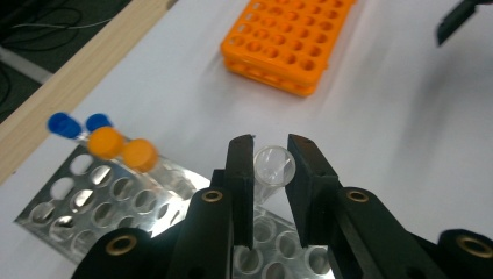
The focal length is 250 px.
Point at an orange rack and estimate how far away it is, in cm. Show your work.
Pixel: (285, 44)
Endpoints: (239, 17), (333, 50)
Span in the image = √((333 − 239)² + (50 − 17)²) = 100 px
Actual span ≈ 12.5 cm
Distance from the camera = focal length × actual span ÷ span in the image = 250 × 12.5 ÷ 100 = 31.2 cm
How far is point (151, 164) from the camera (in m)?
0.165
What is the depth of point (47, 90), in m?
0.373
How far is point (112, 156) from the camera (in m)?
0.168
